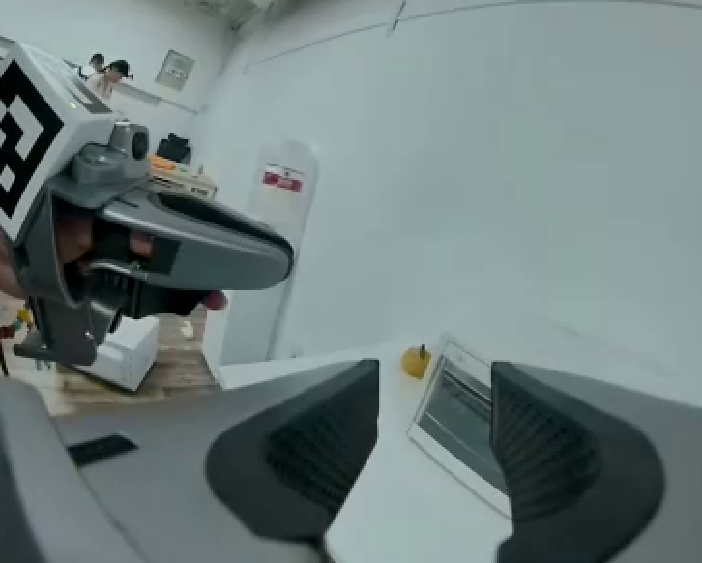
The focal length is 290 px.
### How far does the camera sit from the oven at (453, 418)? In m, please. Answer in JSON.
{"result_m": 0.525}

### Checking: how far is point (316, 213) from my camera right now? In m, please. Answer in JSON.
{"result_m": 1.492}

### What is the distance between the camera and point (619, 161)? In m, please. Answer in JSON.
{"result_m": 0.501}

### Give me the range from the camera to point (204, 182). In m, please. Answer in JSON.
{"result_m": 2.854}

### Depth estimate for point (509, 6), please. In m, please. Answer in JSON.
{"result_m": 0.692}

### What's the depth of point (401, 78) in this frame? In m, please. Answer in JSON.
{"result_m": 1.107}

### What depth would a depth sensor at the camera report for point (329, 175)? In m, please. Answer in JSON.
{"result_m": 1.432}

